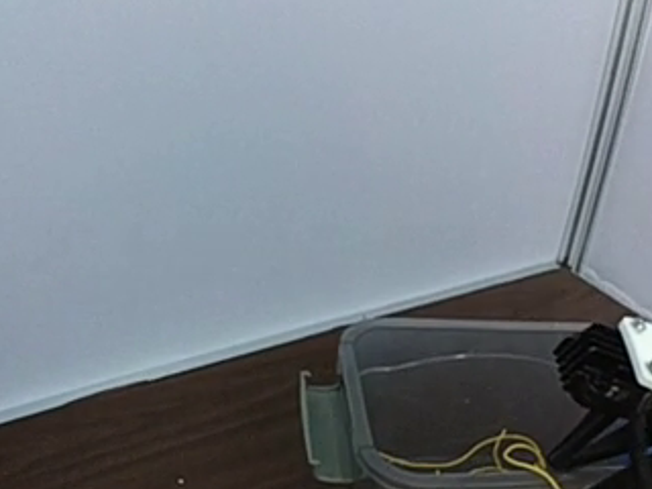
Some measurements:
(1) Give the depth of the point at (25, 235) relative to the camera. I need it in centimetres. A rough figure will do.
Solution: 54 centimetres
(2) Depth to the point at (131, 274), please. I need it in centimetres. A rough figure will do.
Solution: 61 centimetres
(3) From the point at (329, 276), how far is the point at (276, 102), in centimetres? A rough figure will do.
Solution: 21 centimetres
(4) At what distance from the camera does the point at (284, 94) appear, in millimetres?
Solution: 621 millimetres
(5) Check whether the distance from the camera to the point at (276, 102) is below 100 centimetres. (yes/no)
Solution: yes
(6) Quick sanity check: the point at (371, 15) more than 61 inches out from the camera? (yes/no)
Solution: no
